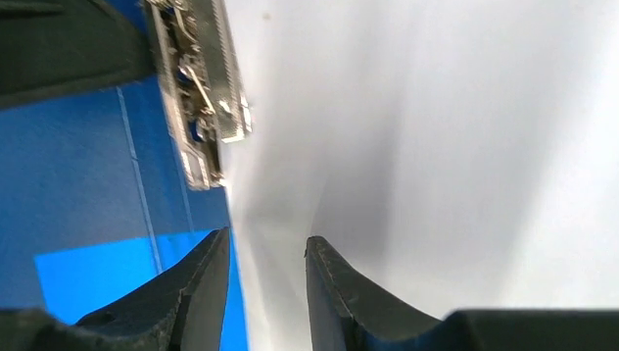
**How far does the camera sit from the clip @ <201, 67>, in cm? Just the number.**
14.9

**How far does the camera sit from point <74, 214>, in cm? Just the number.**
17.2

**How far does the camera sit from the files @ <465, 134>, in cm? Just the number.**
13.3

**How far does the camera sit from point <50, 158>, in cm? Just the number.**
16.9

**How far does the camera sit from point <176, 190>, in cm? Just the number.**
16.2

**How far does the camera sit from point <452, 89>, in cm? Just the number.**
13.2

